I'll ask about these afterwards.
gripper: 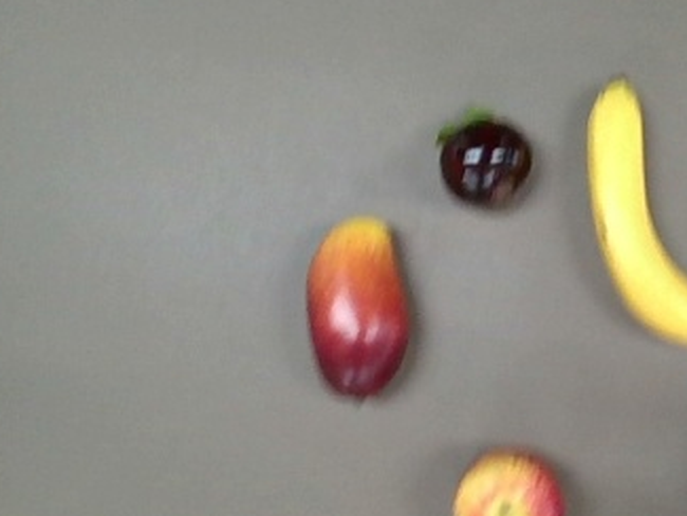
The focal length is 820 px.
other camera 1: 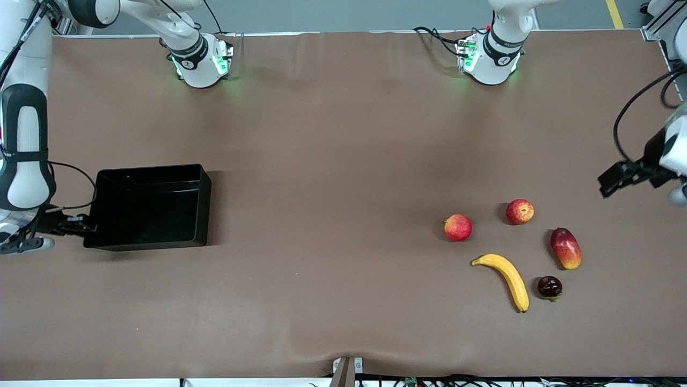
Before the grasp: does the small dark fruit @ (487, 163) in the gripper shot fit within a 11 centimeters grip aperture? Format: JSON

{"value": true}

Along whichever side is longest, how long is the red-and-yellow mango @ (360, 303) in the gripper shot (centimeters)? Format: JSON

{"value_cm": 11.6}

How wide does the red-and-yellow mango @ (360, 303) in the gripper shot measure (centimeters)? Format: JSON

{"value_cm": 6.8}

